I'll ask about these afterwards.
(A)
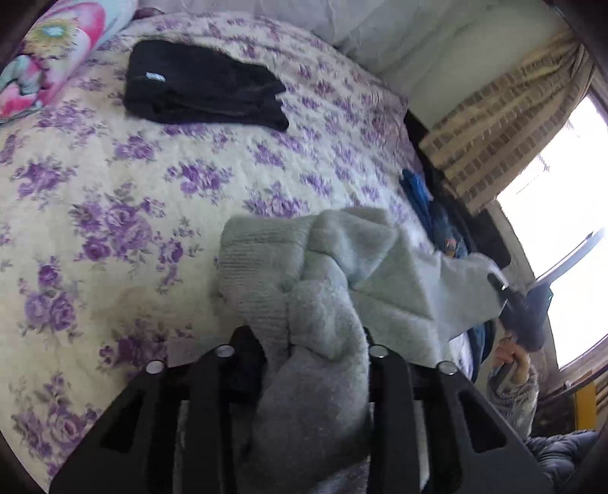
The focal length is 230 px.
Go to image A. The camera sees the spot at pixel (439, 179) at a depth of thirty inches.
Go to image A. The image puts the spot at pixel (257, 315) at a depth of four inches.
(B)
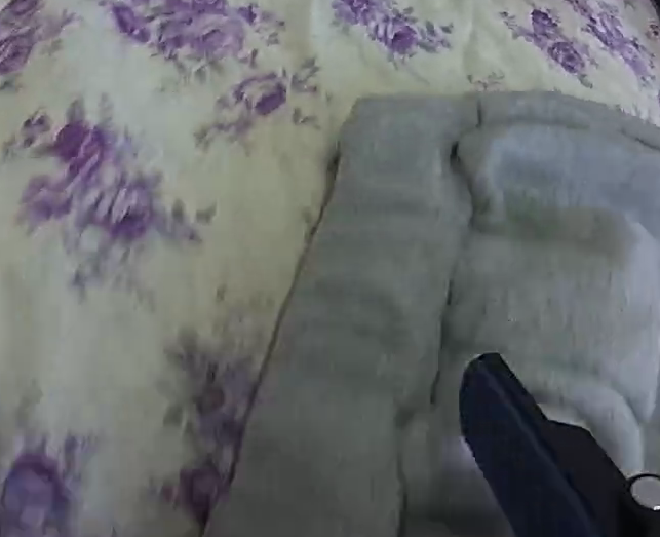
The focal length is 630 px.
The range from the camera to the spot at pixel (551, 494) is three inches.
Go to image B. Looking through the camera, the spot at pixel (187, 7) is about nine inches away.
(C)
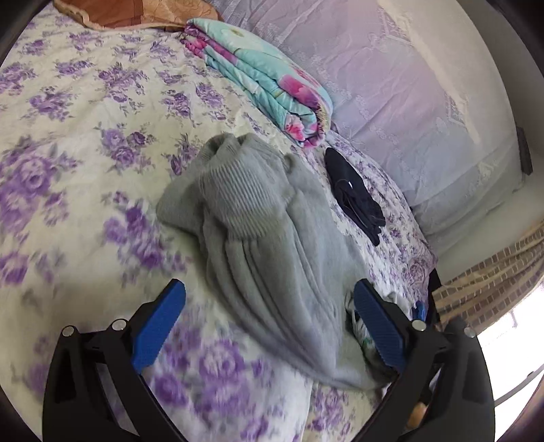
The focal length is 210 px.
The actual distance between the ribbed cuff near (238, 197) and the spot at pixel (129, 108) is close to six inches.
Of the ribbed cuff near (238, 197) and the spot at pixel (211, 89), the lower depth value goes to the ribbed cuff near (238, 197).
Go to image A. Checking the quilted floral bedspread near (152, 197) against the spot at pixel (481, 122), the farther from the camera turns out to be the spot at pixel (481, 122).
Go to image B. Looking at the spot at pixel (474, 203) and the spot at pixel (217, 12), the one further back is the spot at pixel (217, 12).
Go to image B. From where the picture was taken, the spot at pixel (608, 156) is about eight inches away.
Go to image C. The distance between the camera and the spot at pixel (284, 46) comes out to twenty-three inches.
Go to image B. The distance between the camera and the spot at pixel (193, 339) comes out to seven inches.
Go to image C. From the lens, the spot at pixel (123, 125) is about five inches away.
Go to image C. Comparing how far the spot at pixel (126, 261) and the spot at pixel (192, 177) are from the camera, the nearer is the spot at pixel (126, 261).
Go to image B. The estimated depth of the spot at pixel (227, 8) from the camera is nine inches.
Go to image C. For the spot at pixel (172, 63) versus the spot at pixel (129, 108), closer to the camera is the spot at pixel (129, 108).
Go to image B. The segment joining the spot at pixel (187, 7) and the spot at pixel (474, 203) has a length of five inches.
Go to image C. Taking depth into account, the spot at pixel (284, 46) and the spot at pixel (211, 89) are twenty-three inches apart.
